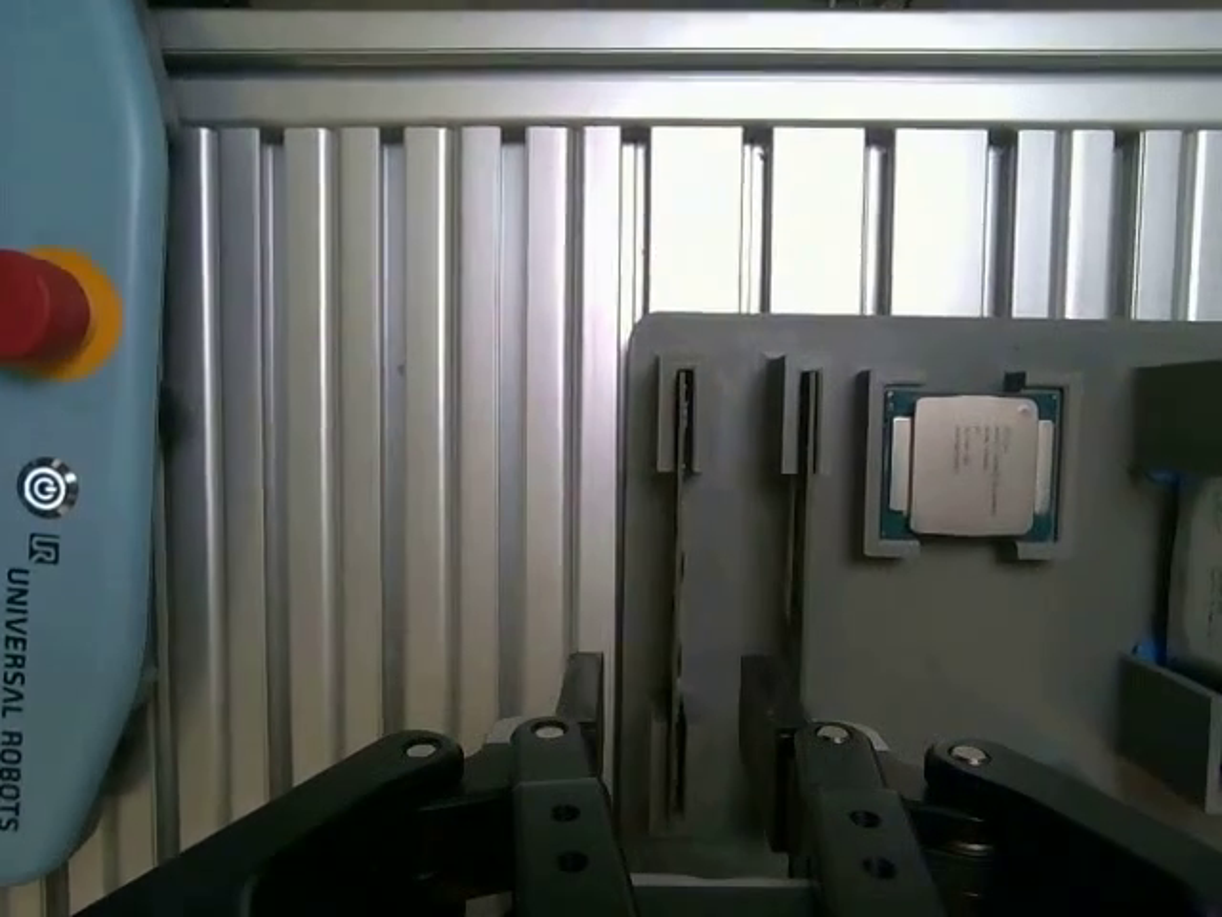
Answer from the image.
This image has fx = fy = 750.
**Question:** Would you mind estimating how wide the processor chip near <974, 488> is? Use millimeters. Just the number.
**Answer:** 38

